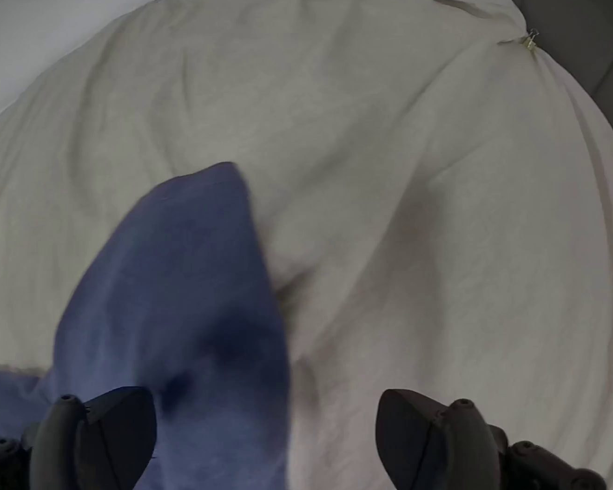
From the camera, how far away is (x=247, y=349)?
14.6cm

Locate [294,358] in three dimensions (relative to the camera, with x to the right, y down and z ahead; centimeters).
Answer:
(-0.5, 5.5, 12.1)

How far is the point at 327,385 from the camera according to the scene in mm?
120

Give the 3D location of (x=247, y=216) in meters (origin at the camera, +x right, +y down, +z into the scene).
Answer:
(-0.032, -0.016, 0.142)

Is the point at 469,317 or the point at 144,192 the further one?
the point at 144,192

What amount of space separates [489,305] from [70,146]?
0.388 m

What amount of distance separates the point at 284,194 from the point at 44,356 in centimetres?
22.8

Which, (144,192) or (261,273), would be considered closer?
(261,273)

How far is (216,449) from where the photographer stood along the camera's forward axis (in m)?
0.132

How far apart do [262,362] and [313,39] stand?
0.908ft

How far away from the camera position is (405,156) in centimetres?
15.0

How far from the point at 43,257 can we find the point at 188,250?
16.6 centimetres

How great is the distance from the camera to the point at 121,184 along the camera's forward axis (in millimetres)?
169

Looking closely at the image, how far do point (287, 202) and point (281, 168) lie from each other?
2.5cm

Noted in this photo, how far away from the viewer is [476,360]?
0.119 meters

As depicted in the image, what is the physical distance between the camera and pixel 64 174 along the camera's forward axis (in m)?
0.181

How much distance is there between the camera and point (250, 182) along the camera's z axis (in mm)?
157

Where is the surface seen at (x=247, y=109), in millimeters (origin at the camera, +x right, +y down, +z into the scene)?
(-41, -104, 181)

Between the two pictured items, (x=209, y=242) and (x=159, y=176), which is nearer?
(x=209, y=242)

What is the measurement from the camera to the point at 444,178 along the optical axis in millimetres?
148

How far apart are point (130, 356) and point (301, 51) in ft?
0.942
